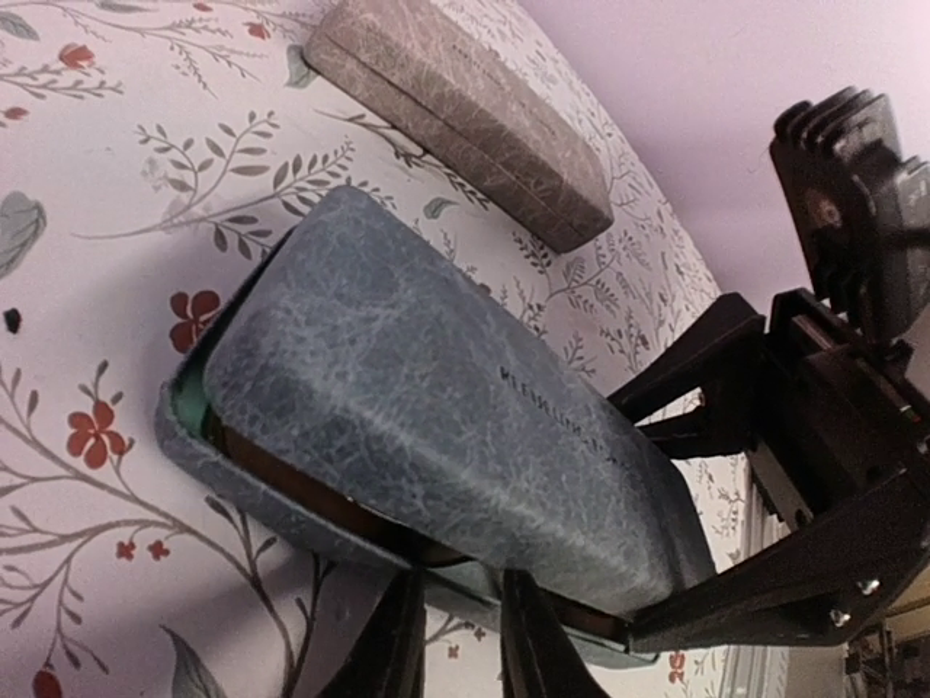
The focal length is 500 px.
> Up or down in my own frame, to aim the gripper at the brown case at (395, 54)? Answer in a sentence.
Go up.
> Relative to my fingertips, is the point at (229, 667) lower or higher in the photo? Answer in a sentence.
The point at (229, 667) is lower in the photo.
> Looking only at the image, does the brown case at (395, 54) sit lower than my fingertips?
No.
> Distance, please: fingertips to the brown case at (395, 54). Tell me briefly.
About 0.173m.
